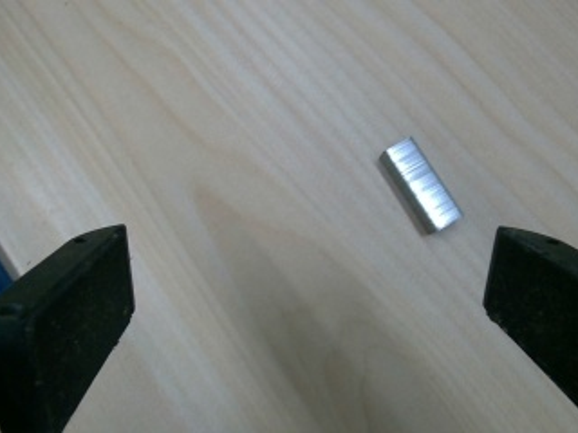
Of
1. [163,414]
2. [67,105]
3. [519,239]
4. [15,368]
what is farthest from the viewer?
[67,105]

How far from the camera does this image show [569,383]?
0.074m

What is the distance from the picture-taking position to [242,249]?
150mm

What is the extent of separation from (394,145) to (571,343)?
0.101 metres

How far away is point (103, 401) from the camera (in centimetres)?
13.9

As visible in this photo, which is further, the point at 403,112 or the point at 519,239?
the point at 403,112

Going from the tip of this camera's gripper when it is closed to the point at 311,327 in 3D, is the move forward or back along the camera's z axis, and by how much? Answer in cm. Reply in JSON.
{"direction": "forward", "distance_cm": 3.3}

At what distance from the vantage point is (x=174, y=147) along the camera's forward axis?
0.157m

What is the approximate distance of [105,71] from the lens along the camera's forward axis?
163 millimetres

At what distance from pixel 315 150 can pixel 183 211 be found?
58 mm

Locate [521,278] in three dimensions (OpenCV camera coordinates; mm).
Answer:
(49, 13, 85)

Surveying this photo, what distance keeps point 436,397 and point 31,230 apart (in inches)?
6.51

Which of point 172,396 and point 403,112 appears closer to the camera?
point 172,396

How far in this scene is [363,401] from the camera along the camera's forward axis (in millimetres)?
142

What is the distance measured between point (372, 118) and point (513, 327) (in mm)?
99

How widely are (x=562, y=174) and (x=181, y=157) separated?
152mm

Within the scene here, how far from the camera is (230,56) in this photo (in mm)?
165

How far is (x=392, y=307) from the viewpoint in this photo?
148 mm

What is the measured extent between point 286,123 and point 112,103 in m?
0.073

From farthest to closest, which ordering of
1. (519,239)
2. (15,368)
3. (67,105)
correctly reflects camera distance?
(67,105), (519,239), (15,368)

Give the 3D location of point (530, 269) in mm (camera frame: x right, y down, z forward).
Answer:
(49, 11, 82)

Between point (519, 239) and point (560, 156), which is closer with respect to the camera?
point (519, 239)

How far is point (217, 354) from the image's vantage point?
14.3cm

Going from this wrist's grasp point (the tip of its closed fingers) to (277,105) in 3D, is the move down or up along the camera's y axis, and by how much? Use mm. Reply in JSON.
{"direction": "up", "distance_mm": 52}

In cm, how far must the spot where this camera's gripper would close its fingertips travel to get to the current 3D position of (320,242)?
4.0

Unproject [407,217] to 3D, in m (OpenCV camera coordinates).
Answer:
(0.046, 0.000, 0.154)

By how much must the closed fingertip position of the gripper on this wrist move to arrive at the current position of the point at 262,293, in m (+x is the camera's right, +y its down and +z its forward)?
(-0.014, 0.022, 0.035)
